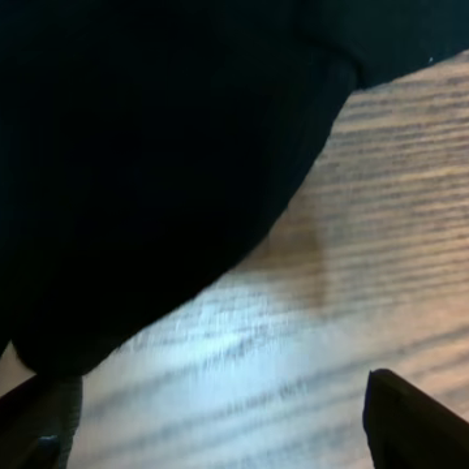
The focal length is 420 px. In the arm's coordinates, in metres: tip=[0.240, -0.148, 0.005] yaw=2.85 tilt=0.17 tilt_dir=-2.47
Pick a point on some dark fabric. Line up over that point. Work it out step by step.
Dark fabric: at (64, 143)
Spot straight below the gripper: (218, 344)
Gap right in the image: about -0.031 m
Gap up in the image: about 0.053 m
Image right, in the arm's axes = (cos(yaw), sin(yaw)) = (cos(2.85), sin(2.85)) = (-0.958, 0.287)
Image up, in the arm's axes = (-sin(yaw), cos(yaw)) = (-0.287, -0.958)
Move = gap right * image right + gap up * image up = -0.031 * (-0.958, 0.287) + 0.053 * (-0.287, -0.958) = (0.014, -0.060) m
Target = tip + move = (0.240, -0.148) + (0.014, -0.060) = (0.254, -0.208) m
Length of the move = sqrt(0.014^2 + (-0.060)^2) = 0.062 m
Lined up already (within 0.02 m)? 0.062 >= 0.02, so no
